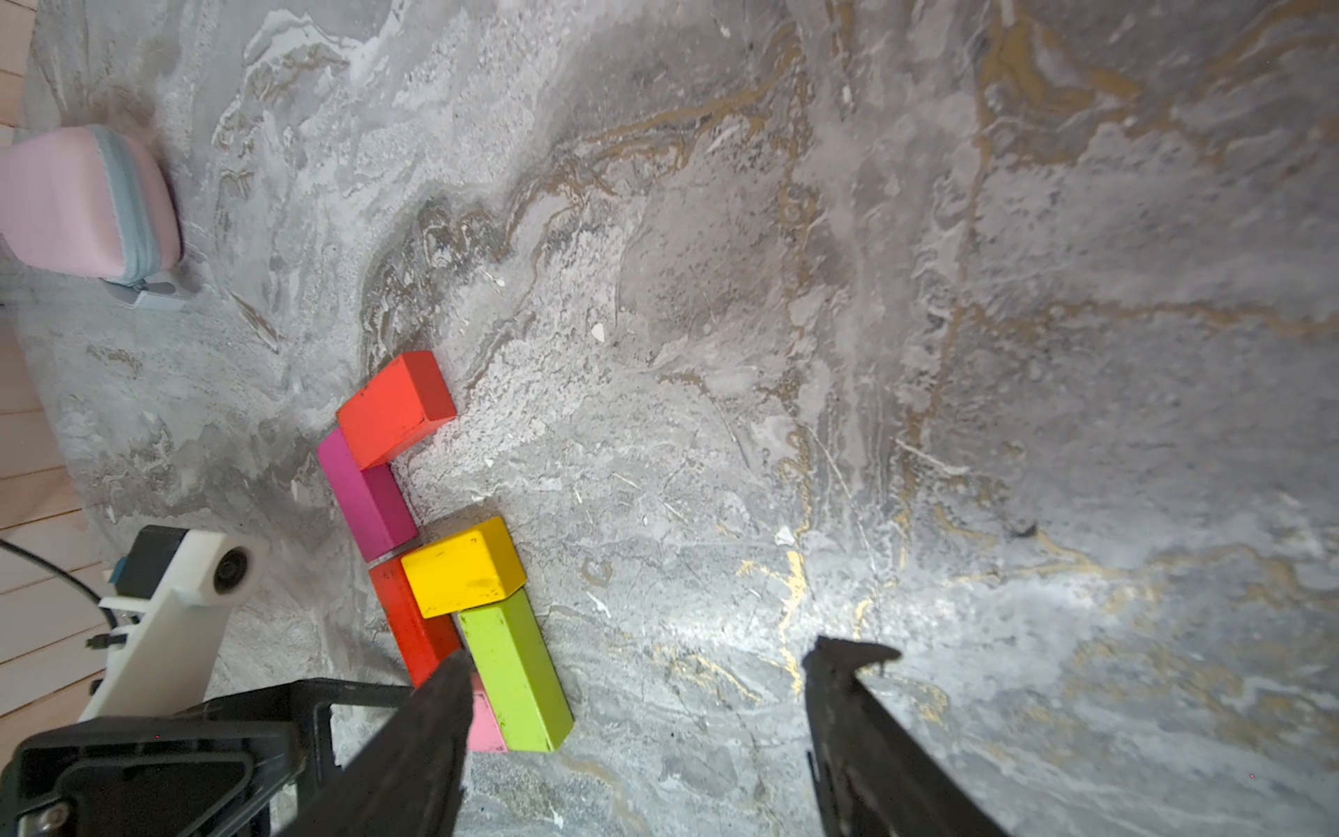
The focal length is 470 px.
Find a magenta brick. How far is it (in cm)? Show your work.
Position in the image: (369, 495)
Edges: (338, 429), (393, 548)
Apparent size = sqrt((393 - 338)**2 + (548 - 429)**2) = 131 px
Physical size ~ 5.9 cm
Depth = focal length * physical size / apparent size = 470 * 5.9 / 131 = 21.2 cm
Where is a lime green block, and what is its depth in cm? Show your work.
Position in the image: (513, 660)
Edges: (491, 604), (547, 751)
Apparent size = sqrt((547 - 491)**2 + (751 - 604)**2) = 157 px
Physical size ~ 6.2 cm
Depth = focal length * physical size / apparent size = 470 * 6.2 / 157 = 18.6 cm
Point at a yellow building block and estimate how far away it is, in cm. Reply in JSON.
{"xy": [462, 573], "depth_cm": 20.2}
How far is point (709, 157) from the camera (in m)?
0.134
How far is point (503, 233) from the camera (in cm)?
17.4
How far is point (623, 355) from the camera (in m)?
0.160
